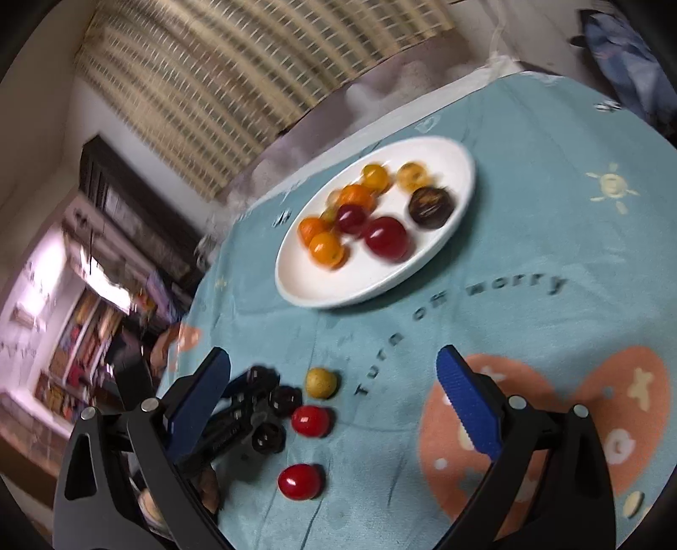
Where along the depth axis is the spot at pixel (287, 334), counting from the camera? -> 0.285 m.
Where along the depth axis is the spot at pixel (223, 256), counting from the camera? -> 0.606 m.
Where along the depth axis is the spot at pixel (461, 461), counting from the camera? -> 0.104 m.
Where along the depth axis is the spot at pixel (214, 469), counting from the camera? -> 0.218 m.
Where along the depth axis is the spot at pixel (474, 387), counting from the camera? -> 0.076 m.
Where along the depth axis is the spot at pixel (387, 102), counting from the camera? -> 0.858 m.
